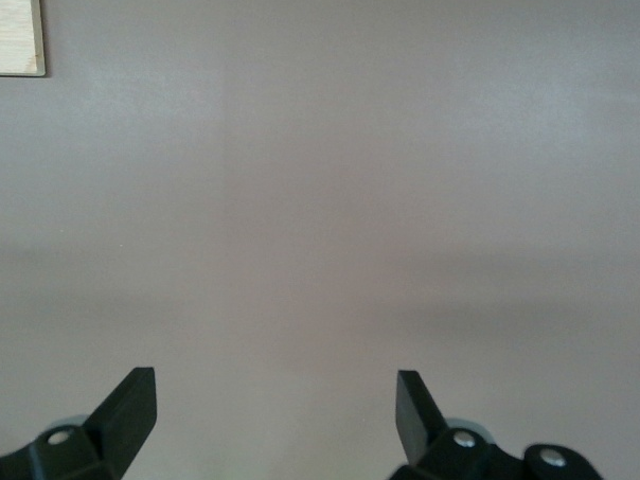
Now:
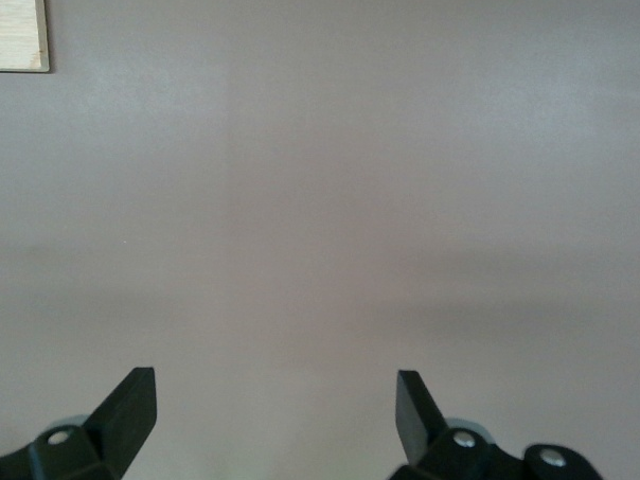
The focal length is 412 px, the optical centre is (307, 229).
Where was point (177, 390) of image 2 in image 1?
[174, 394]
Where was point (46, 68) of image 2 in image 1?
[41, 72]
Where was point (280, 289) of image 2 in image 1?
[276, 292]
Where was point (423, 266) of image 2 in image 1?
[419, 269]
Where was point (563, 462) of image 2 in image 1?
on the gripper
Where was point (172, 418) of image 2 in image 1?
[168, 422]
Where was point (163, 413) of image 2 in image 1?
[162, 414]
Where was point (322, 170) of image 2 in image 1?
[318, 173]
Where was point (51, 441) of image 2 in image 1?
on the gripper
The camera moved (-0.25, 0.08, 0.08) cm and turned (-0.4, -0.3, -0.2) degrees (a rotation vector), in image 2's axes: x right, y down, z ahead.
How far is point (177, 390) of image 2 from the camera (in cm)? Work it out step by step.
Same point in image 1: (174, 394)
Lens distortion: small
Without the rotation = (174, 394) rotated by (0.4, 0.3, 0.2) degrees = (176, 390)
Parallax in x = 176 − 177 = -1 px, too small to triangulate
Depth by eye ≈ 60.7 cm
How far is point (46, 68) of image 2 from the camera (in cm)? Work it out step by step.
Same point in image 1: (41, 72)
Lens distortion: small
Without the rotation = (41, 72) rotated by (0.4, 0.3, 0.2) degrees = (44, 68)
Parallax in x = 44 − 46 = -2 px, too small to triangulate
Depth by eye ≈ 52.3 cm
